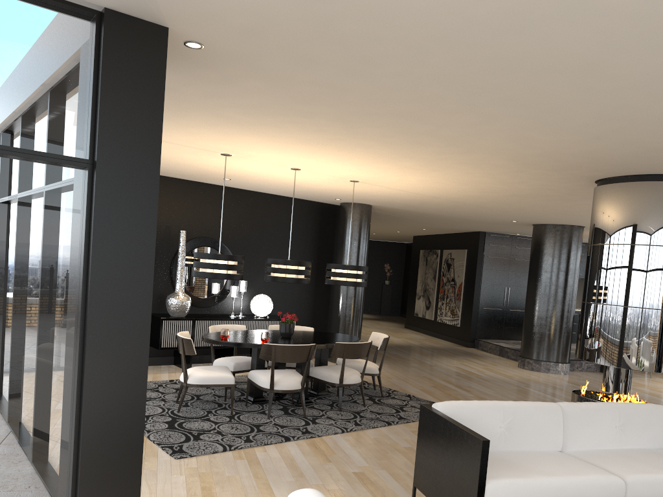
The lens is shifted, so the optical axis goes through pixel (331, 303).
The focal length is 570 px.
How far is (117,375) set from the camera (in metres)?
2.80

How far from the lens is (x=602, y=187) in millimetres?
5715

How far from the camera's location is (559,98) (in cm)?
337

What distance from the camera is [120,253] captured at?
2.75 m

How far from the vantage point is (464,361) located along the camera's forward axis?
1120cm

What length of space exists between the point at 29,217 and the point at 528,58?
249 cm

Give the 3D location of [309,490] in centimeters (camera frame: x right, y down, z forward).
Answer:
(-8, 66, 201)

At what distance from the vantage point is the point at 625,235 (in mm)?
5460

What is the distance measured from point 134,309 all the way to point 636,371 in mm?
11459

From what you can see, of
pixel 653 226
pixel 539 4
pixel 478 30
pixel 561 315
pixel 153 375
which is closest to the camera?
pixel 539 4

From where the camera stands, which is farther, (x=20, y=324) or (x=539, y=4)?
(x=20, y=324)

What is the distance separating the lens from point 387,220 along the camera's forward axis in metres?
12.4

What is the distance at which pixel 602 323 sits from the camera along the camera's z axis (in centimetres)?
562

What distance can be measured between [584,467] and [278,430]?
2.88 m

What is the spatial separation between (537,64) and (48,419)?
298cm

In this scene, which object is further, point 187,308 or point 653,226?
point 187,308

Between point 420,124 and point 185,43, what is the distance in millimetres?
1887

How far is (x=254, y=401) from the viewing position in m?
6.49

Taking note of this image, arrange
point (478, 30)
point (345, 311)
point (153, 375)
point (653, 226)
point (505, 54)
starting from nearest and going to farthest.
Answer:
1. point (478, 30)
2. point (505, 54)
3. point (653, 226)
4. point (153, 375)
5. point (345, 311)

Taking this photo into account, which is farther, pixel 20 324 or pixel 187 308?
pixel 187 308

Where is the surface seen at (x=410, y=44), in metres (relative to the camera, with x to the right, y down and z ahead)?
(0.38, -1.25, 2.76)

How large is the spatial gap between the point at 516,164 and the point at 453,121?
1592 millimetres

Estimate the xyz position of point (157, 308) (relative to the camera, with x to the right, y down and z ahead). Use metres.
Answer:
(-2.52, 0.07, 8.26)
